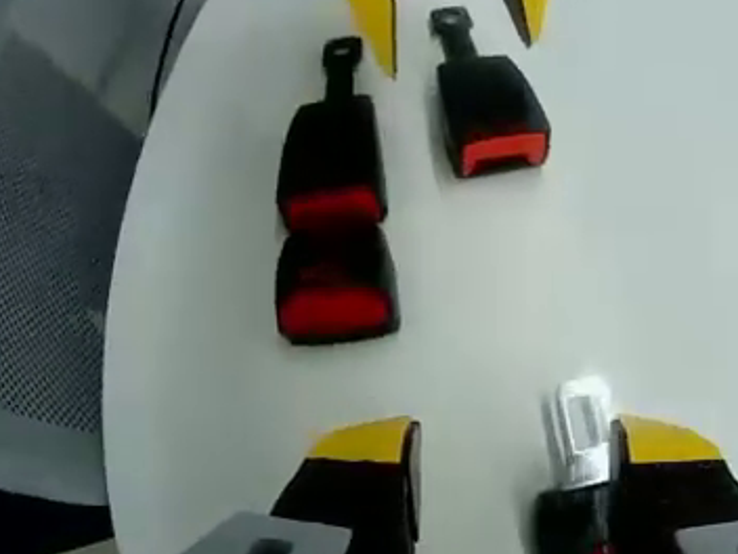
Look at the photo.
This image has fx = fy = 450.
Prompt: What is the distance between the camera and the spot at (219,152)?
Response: 26.8 cm

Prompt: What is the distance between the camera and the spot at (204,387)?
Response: 20.5 cm

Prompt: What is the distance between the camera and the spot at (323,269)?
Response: 18.4 cm

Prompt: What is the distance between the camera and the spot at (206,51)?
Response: 32.6 cm

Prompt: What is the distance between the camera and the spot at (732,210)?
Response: 19.1 cm

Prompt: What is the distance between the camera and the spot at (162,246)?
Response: 24.4 cm

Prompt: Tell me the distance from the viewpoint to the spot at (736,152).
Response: 20.6 cm

